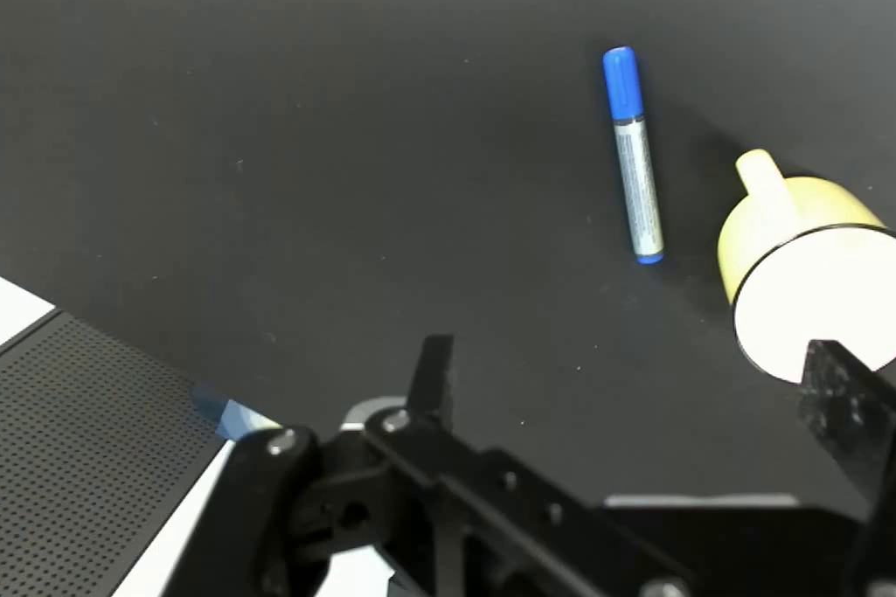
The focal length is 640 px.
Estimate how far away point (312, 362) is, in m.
0.495
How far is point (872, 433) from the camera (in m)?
0.130
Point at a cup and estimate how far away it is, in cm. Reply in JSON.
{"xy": [825, 274], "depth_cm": 31.9}
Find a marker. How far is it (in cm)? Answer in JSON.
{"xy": [619, 60], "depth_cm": 34.7}
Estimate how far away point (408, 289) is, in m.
0.452
